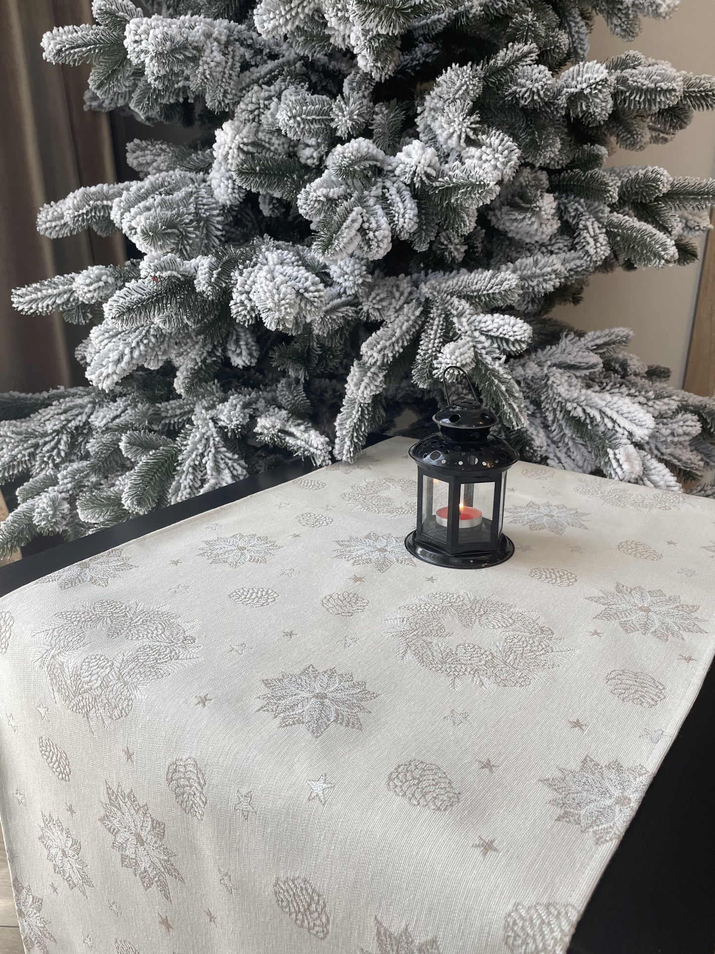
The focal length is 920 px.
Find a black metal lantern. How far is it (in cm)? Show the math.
Position in the image: (462, 488)
Edge pixels: (458, 567), (464, 372)
Span in pixels = √((464 − 458)² + (567 − 372)²) = 195 px
Real span ≈ 16.1 cm
Depth = focal length × real span / span in pixels = 920 × 16.1 / 195 = 76.0 cm
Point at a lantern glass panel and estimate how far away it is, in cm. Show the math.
Position in the image: (433, 507)
Edge pixels: (433, 477), (436, 542)
Span in pixels = √((436 − 433)² + (542 − 477)²) = 65 px
Real span ≈ 5.5 cm
Depth = focal length × real span / span in pixels = 920 × 5.5 / 65 = 77.8 cm
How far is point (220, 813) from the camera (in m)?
0.56
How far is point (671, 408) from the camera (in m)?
1.00
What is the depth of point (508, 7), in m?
0.91
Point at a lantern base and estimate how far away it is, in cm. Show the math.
Position in the image: (460, 557)
Edge pixels: (410, 552), (513, 555)
Span in pixels = √((513 − 410)² + (555 − 552)²) = 103 px
Real span ≈ 8.5 cm
Depth = focal length × real span / span in pixels = 920 × 8.5 / 103 = 75.9 cm
